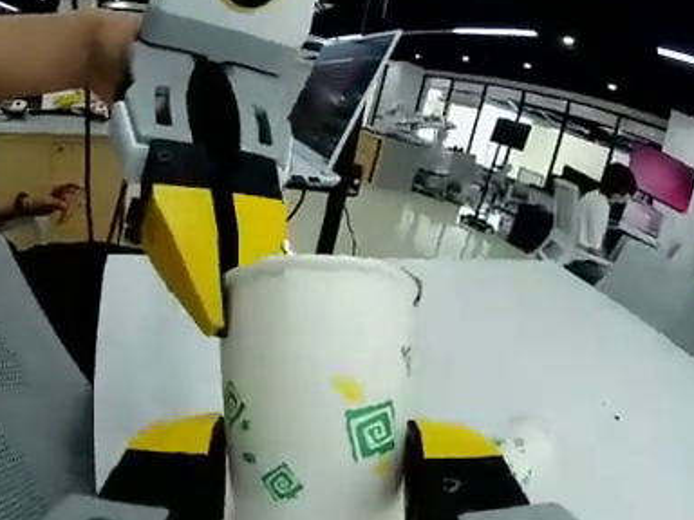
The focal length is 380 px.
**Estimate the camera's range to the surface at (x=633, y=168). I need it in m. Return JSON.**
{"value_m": 2.170}

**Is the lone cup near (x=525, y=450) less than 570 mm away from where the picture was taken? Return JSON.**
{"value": true}

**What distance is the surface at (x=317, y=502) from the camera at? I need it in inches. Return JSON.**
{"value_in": 3.2}

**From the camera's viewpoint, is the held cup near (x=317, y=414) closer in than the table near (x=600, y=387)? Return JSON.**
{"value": true}

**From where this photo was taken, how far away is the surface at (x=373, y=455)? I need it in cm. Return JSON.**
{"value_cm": 9.2}

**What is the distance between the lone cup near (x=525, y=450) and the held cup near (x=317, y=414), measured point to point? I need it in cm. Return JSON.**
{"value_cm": 26.6}

